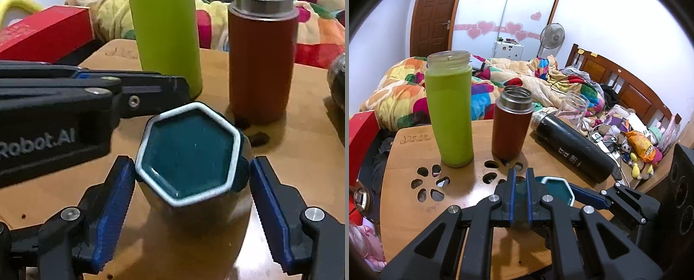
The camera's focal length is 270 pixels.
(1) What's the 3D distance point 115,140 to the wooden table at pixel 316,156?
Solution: Approx. 191 millimetres
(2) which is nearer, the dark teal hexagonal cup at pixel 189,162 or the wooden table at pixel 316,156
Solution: The dark teal hexagonal cup
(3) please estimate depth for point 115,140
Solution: Approx. 263 millimetres
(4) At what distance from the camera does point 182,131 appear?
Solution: Approx. 123 millimetres
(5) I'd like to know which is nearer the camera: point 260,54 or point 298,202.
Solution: Point 298,202
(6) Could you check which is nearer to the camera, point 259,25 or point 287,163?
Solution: Point 259,25
